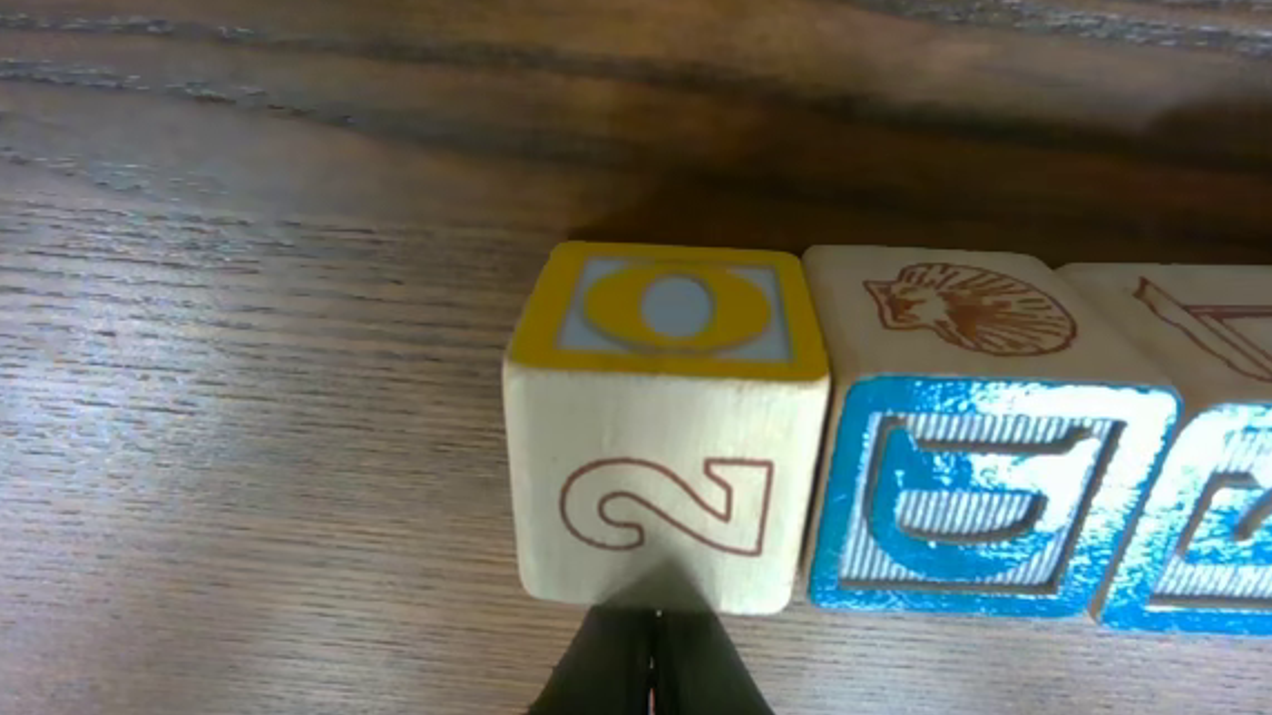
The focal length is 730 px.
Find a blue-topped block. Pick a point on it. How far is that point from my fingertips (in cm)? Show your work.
Where the fingertips would meet: pixel (647, 603), depth ≈ 9.5 cm
Blue-topped block: pixel (1003, 415), depth ≈ 6.5 cm
Forward = object depth - fingertip depth = 6.5 - 9.5 = -3.0 cm
Right of the fingertips ≈ 3.2 cm
Down from the fingertips ≈ -2.8 cm
Distance = sqrt(forward^2 + right^2 + down^2) = sqrt((-3.0)^2 + 3.2^2 + (-2.8)^2) = 5.2 cm
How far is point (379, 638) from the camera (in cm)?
12.9
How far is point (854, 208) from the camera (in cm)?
8.7
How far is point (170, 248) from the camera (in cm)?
9.4
